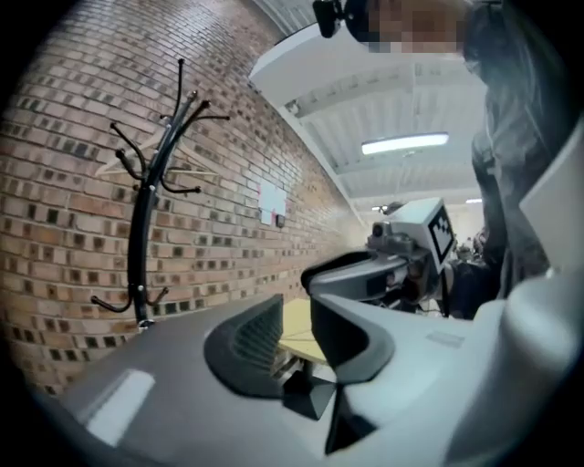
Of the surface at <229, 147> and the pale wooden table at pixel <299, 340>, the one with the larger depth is the surface at <229, 147>.
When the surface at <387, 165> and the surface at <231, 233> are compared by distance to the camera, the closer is the surface at <231, 233>.
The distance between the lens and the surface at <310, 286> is 0.127m.
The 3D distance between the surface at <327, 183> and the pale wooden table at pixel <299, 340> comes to 2.088m.
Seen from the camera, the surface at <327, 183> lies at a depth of 2.137m.
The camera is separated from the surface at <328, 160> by 2.374m.
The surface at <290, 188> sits 1.207m from the camera.
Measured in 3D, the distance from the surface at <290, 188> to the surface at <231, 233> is 0.712m.
